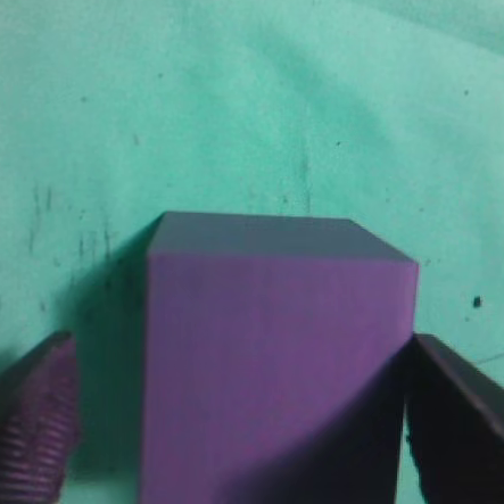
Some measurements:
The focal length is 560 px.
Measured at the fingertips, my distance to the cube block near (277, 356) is 1.1 cm.
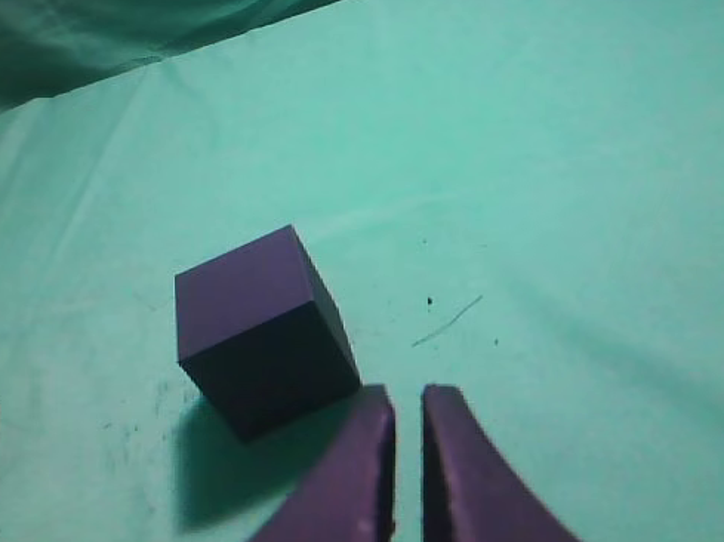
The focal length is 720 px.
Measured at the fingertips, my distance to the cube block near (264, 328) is 15.5 cm.
